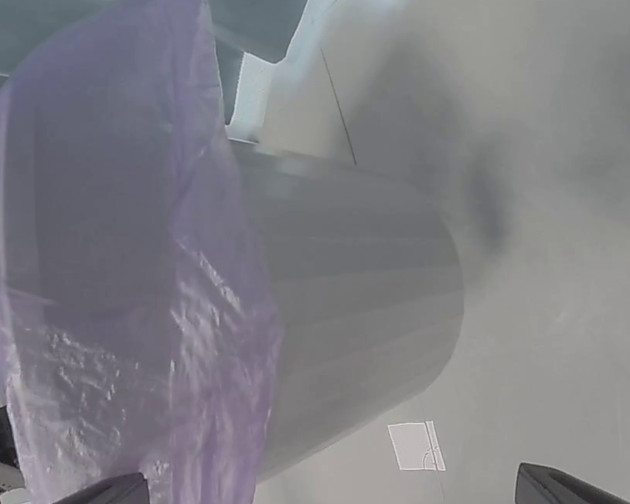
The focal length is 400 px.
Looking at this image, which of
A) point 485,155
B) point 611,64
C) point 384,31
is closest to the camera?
point 611,64

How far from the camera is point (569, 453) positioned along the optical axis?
1.083 feet

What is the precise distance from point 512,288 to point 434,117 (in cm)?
22.6

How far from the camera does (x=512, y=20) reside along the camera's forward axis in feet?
1.279

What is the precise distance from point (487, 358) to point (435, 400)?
9.0 cm

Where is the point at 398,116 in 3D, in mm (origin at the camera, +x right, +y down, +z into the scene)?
(108, -179, 506)

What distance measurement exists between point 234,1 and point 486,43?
34.5 centimetres

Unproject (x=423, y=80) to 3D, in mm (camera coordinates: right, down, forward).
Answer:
(134, -218, 477)

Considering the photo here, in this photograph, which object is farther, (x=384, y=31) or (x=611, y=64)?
(x=384, y=31)

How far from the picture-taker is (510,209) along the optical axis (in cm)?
39.5

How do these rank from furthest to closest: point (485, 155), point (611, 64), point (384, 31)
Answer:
1. point (384, 31)
2. point (485, 155)
3. point (611, 64)

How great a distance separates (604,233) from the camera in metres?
0.323

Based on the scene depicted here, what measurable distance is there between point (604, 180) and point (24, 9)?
2.410ft

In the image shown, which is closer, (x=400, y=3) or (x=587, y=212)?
(x=587, y=212)

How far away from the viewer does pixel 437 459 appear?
1.468ft

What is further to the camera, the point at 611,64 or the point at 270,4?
the point at 270,4

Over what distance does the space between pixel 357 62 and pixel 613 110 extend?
35.4 centimetres

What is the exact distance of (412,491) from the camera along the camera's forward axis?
1.530ft

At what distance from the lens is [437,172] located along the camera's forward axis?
0.465 meters

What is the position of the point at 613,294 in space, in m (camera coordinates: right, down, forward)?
(0.279, 0.036, 0.315)

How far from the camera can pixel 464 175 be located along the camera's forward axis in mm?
438

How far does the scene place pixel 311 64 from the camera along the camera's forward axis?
62.8 centimetres

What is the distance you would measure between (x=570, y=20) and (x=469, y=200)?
0.746 feet
